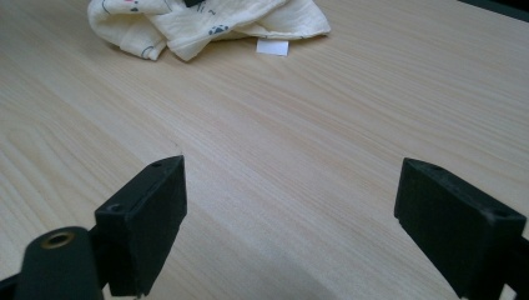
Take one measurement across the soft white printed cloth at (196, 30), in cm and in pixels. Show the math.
True span: about 22.0 cm
Edge pixels: (94, 30), (330, 30)
Span in the image = 330 - 94 = 236 px
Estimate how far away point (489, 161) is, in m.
0.196
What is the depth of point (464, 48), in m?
0.310
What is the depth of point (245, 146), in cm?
17.9
